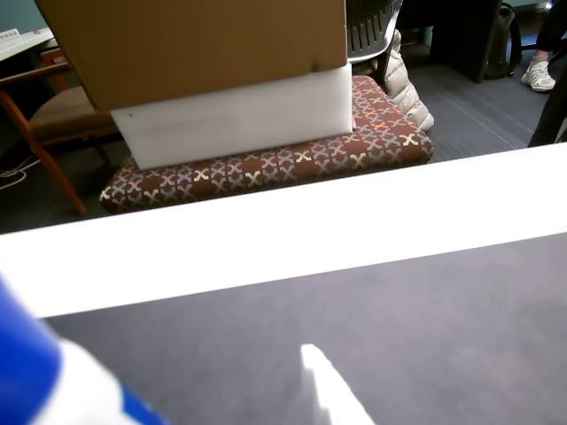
Prompt: Guess how far the patterned cushion at (267,163) is from the lens.
Response: 53.0 centimeters

Prompt: Guess how far the grey mat at (399,328) is from the lens.
Response: 12.7 centimeters

Prompt: Guess how far the white block at (231,116) is from the lens.
Response: 51.7 centimeters

Prompt: Guess how far the cardboard box at (196,45) is from the lens.
Response: 44.3 centimeters

Prompt: How wide must the gripper open to fit around the white block at (231,116)?
Response: 10.8 centimeters

Prompt: How much is the distance from the grey mat at (399,328) to the white block at (231,116)?
Response: 46.5 centimeters

Prompt: Measure longest side of the white block at (231,116).
Response: 39.6 centimeters

